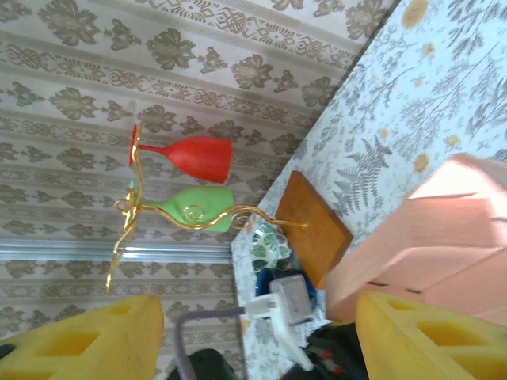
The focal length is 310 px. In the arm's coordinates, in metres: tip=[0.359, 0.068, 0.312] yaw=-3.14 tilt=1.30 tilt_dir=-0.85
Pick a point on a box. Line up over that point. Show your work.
Box: at (444, 229)
Spot straight below the gripper: right of the image
Error right in the image ≈ -0.030 m
Error up in the image ≈ 0.042 m
Image right, in the arm's axes = (cos(yaw), sin(yaw)) = (cos(-3.14), sin(-3.14)) = (-1.000, -0.002)
Image up, in the arm's axes = (-sin(yaw), cos(yaw)) = (0.002, -1.000)
Move = error right · image right + error up · image up = -0.030 · (-1.000, -0.002) + 0.042 · (0.002, -1.000) = (0.030, -0.042) m
Target = tip + move = (0.359, 0.068) + (0.030, -0.042) = (0.389, 0.026) m
Length of the move = √(0.030² + (-0.042)²) = 0.052 m
Lined up to begin with (within 0.02 m)? 0.052 ≥ 0.02, so no
